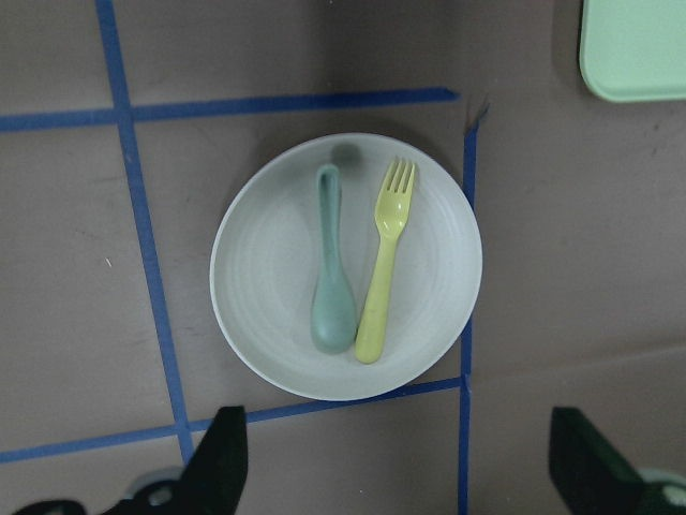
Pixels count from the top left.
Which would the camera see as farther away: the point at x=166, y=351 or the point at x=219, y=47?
That would be the point at x=166, y=351.
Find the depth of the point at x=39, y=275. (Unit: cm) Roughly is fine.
It's 34 cm away.
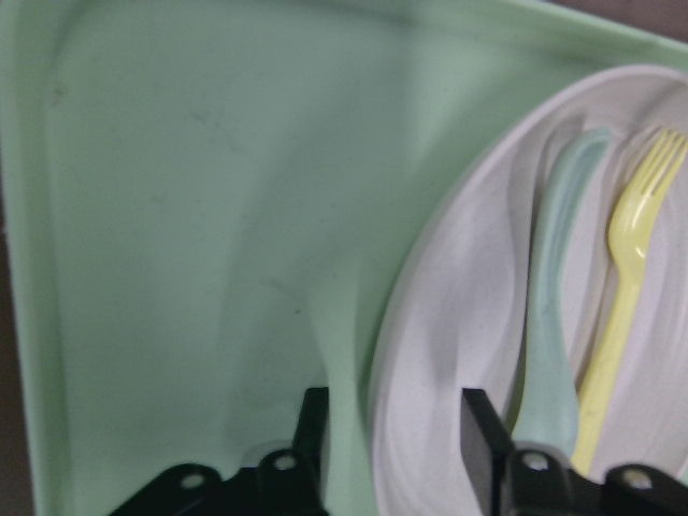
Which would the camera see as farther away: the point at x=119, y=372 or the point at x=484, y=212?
That would be the point at x=484, y=212.
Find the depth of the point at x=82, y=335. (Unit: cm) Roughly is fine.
It's 14 cm away.
